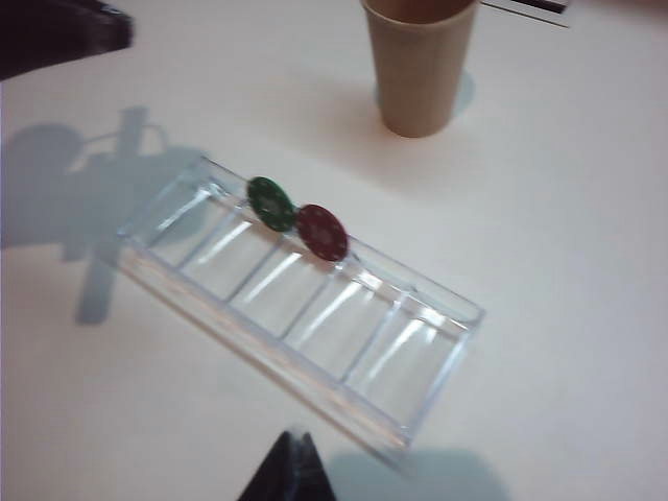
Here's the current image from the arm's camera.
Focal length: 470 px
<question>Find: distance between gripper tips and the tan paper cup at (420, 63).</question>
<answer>242 millimeters</answer>
